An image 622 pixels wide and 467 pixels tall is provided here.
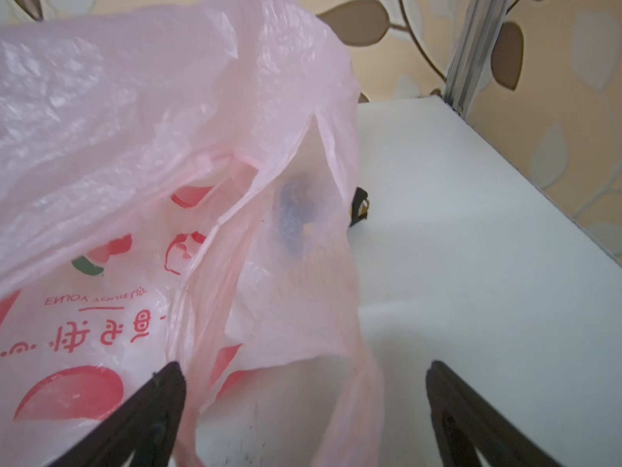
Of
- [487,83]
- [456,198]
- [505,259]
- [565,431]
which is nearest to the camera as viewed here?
[565,431]

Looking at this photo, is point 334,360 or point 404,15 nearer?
point 334,360

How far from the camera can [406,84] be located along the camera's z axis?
43.5 centimetres

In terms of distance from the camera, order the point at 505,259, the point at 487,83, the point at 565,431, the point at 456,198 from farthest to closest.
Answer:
the point at 487,83
the point at 456,198
the point at 505,259
the point at 565,431

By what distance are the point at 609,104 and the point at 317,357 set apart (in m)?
0.319

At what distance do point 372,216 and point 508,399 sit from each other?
15.1 centimetres

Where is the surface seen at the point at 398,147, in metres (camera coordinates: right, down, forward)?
(0.111, -0.102, 0.333)

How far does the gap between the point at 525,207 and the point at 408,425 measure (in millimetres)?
222

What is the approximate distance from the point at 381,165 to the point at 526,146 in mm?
175

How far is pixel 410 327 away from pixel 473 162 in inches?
8.59

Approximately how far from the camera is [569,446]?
14.0 centimetres

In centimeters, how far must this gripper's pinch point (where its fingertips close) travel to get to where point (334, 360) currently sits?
8.2

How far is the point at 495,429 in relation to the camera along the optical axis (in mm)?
67

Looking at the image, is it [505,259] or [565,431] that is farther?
[505,259]

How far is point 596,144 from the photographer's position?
0.805 feet

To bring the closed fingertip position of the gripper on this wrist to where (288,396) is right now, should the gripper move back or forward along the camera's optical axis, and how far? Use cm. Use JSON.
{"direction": "forward", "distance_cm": 6.2}

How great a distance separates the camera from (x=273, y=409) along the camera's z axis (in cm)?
15.4

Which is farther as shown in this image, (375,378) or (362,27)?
(362,27)

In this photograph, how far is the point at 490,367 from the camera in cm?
16.5

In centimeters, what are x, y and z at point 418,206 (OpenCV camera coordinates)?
(10.5, -2.5, 25.9)

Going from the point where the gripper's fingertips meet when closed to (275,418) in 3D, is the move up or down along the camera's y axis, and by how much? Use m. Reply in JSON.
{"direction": "down", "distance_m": 0.051}

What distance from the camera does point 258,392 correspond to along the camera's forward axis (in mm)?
160

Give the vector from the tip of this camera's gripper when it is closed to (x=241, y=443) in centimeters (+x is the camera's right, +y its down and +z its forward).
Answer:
(-3.4, 5.9, 4.8)

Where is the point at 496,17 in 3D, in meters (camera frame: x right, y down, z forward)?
(0.236, -0.258, 0.333)

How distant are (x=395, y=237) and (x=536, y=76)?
25.0 centimetres

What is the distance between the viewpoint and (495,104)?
1.148ft

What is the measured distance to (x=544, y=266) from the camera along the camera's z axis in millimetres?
211
